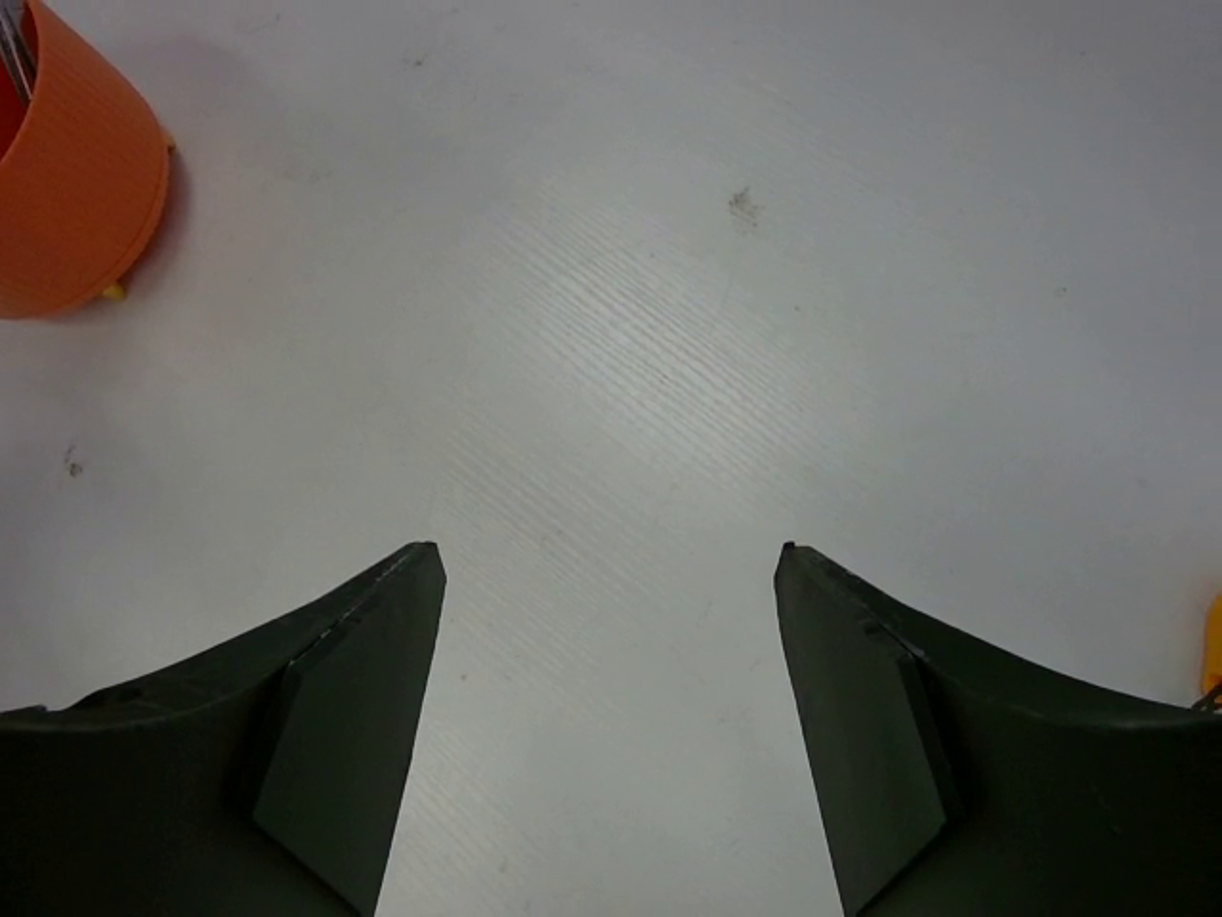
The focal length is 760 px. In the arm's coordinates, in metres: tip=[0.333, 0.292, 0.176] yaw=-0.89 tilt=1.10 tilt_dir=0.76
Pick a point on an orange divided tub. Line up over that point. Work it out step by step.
Orange divided tub: pixel (86, 151)
Where the gripper would land: (673, 601)
Offset right in the image ~ -0.252 m
Offset up in the image ~ 0.195 m
Image right, in the arm's axes = (cos(yaw), sin(yaw)) = (cos(-0.89), sin(-0.89)) = (0.629, -0.777)
Image up, in the arm's axes = (-sin(yaw), cos(yaw)) = (0.777, 0.629)
Move = offset right * image right + offset up * image up = -0.252 * (0.629, -0.777) + 0.195 * (0.777, 0.629) = (-0.007, 0.318) m
Goal = tip + move = (0.333, 0.292) + (-0.007, 0.318) = (0.326, 0.610) m
Distance to move = sqrt((-0.007)**2 + 0.318**2) = 0.318 m
Lined up to begin with (within 0.02 m)? 0.318 >= 0.02, so no
